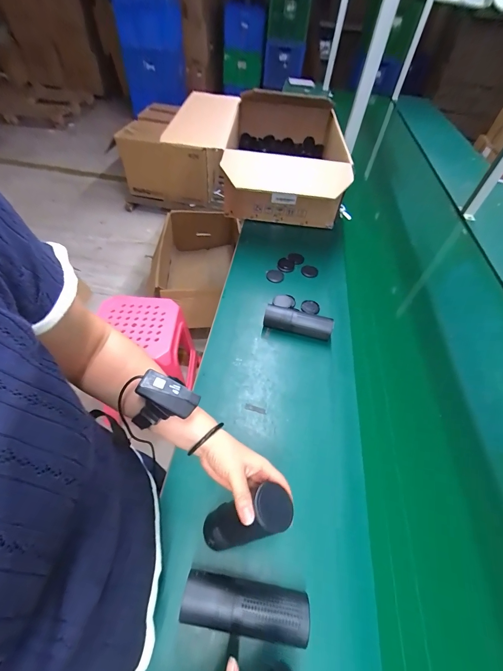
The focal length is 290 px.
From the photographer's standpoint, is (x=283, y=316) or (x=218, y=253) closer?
(x=283, y=316)

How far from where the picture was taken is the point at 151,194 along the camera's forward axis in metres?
2.264

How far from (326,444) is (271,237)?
0.707m

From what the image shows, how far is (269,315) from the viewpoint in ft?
2.312

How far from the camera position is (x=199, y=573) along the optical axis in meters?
0.398

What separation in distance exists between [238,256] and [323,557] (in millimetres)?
768

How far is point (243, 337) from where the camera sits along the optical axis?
0.702 m

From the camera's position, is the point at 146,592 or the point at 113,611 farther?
the point at 146,592

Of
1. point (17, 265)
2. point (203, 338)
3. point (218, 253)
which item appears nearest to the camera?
point (17, 265)

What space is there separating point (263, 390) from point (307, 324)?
7.57 inches

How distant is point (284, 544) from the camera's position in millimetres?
582

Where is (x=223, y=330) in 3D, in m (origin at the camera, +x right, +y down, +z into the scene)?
(-0.069, -0.012, 0.716)

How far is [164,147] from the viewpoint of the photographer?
2.130m

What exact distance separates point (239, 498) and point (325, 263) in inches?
29.04

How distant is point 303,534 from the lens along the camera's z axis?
58.3 cm

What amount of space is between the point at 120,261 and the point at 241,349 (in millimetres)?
1756

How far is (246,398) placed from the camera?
600mm

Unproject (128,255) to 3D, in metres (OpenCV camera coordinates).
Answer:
(-0.895, -0.582, 2.100)

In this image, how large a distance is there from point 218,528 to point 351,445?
1.044ft

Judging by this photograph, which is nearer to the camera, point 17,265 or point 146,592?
point 17,265

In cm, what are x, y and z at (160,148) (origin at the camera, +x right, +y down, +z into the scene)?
(-69.0, -141.7, 218.8)

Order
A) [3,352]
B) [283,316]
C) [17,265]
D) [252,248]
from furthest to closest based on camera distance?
[252,248], [283,316], [17,265], [3,352]

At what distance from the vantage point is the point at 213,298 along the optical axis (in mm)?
1291
